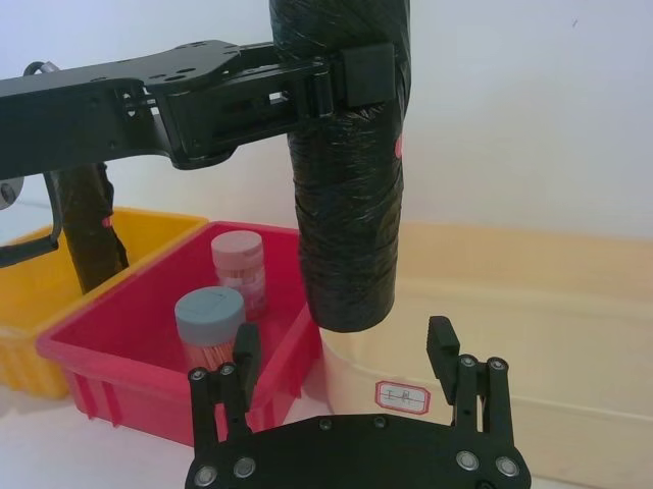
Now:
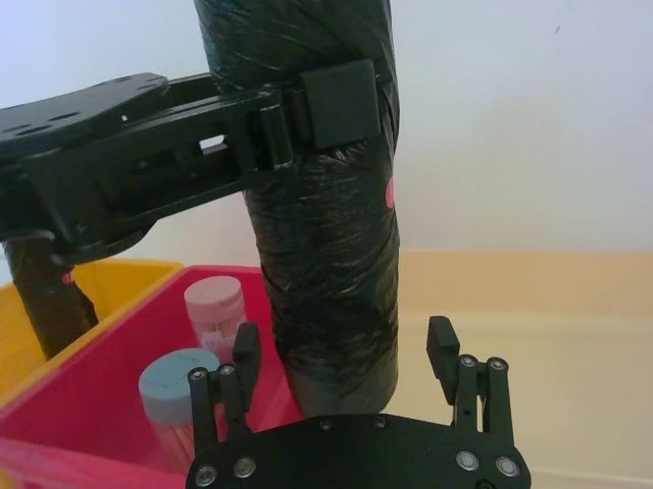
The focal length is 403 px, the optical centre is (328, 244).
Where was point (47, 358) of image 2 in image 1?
[85, 290]
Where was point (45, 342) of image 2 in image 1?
[83, 277]
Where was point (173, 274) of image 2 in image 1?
[200, 227]
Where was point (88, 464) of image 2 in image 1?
[134, 366]
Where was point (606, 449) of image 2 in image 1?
[572, 403]
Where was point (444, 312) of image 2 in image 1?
[444, 280]
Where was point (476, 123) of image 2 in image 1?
[489, 106]
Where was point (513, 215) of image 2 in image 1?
[516, 195]
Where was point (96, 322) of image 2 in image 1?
[127, 265]
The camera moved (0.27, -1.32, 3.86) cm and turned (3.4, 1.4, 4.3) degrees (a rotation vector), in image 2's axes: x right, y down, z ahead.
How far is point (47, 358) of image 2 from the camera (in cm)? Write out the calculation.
In image 1: (85, 290)
Lens distortion: small
With the camera's turn undone = (85, 290) rotated by (-3.4, -1.4, -4.3) degrees = (74, 334)
Shift in x = 74 − 47 = 27 px
Pixels from centre = 74 − 328 = -254 px
Depth = (focal length × move right − pixels from centre × move ahead) ÷ shift = (403 × 0.27 − (-254) × 3.86) ÷ 27 = (108.81 − (-980.44)) ÷ 27 = 1089.25 ÷ 27 = 40.3 cm
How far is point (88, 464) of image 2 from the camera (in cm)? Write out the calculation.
In image 1: (134, 366)
Lens distortion: small
With the camera's turn undone = (134, 366) rotated by (-3.4, -1.4, -4.3) degrees = (128, 409)
Shift in y = 409 − 464 = -55 px
Pixels from centre = 409 − 244 = 165 px
Depth = (focal length × move down − pixels from centre × move ahead) ÷ shift = (403 × (-1.32) − 165 × 3.86) ÷ (-55) = (-531.96 − 636.9) ÷ (-55) = -1168.86 ÷ (-55) = 21.3 cm
